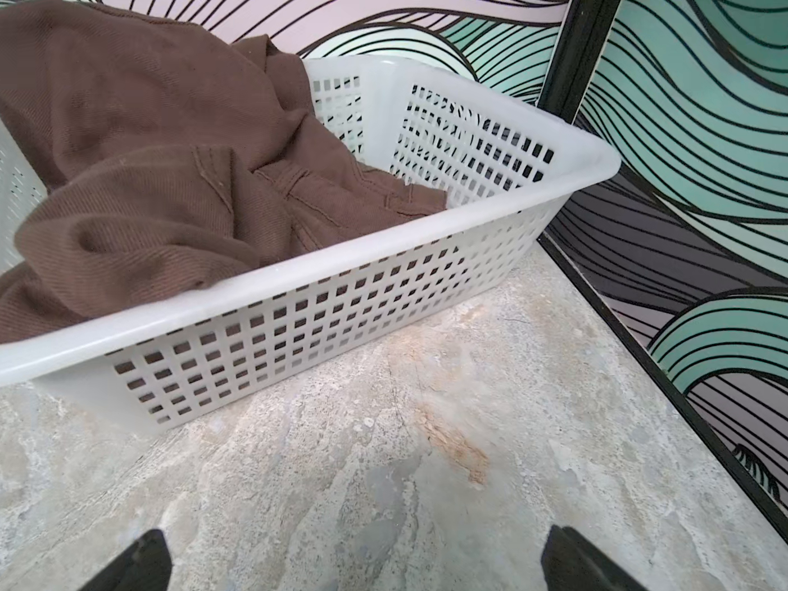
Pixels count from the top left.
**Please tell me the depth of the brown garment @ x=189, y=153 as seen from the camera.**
7.3 in.

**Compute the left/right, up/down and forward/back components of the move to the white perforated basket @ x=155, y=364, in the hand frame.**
3.2 in left; 0.3 in up; 2.8 in forward.

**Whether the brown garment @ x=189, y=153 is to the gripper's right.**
No.

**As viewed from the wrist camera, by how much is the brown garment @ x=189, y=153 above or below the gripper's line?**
3.1 in up.

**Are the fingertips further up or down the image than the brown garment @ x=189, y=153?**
Down.

